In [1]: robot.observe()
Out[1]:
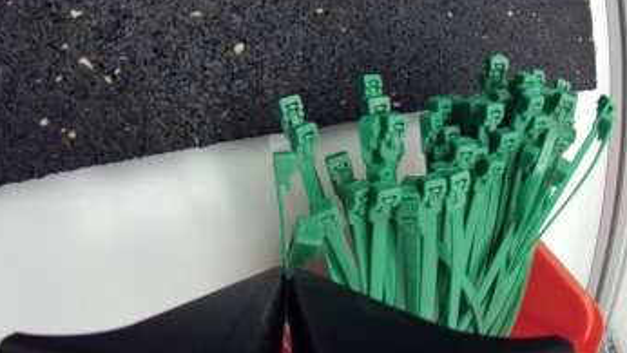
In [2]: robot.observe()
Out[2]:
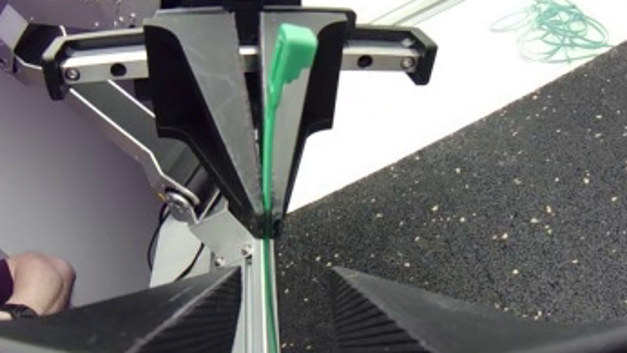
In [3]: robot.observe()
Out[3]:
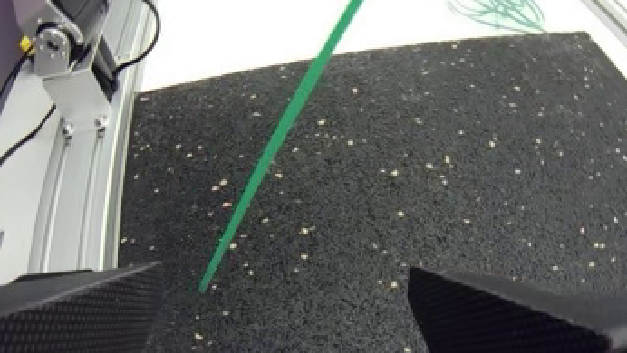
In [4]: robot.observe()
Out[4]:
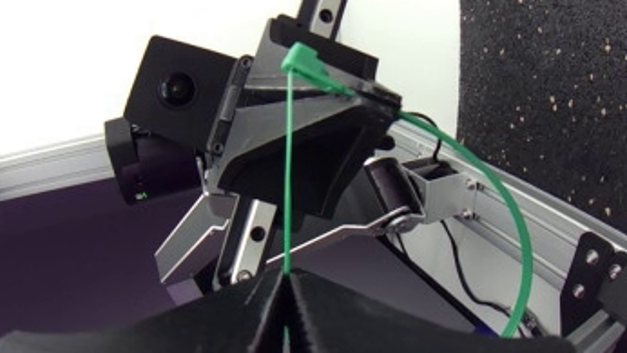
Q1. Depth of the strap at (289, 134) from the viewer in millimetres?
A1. 114 mm.

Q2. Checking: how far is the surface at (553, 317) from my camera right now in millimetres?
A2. 403 mm.

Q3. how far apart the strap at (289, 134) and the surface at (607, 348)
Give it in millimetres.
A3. 285 mm.

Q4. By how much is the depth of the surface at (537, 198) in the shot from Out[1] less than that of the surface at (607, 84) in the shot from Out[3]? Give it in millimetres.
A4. 243 mm.

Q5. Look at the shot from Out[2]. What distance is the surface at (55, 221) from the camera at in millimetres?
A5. 1311 mm.

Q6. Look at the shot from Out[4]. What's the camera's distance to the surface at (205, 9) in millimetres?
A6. 687 mm.

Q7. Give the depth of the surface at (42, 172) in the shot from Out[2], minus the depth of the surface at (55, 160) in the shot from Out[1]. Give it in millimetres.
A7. 1192 mm.

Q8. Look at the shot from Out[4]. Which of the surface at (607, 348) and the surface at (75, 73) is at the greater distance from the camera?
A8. The surface at (75, 73).

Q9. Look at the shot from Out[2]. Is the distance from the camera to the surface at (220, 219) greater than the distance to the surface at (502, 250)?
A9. Yes.

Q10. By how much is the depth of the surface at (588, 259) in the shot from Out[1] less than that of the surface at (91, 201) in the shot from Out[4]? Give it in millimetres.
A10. 2106 mm.

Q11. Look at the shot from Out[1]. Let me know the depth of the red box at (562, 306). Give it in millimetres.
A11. 180 mm.

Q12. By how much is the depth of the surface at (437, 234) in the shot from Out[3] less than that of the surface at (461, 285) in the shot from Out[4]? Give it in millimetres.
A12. 259 mm.

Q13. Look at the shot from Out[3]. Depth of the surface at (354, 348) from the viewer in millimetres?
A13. 264 mm.

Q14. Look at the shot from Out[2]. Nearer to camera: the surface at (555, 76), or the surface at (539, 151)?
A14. The surface at (539, 151).

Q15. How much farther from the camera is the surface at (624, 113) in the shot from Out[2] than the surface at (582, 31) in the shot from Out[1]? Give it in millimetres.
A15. 59 mm.

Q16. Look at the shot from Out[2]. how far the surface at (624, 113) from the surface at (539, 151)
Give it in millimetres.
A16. 115 mm.

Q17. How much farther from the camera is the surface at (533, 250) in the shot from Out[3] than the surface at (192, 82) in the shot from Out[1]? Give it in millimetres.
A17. 132 mm.

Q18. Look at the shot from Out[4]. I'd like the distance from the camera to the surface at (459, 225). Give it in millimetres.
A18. 554 mm.

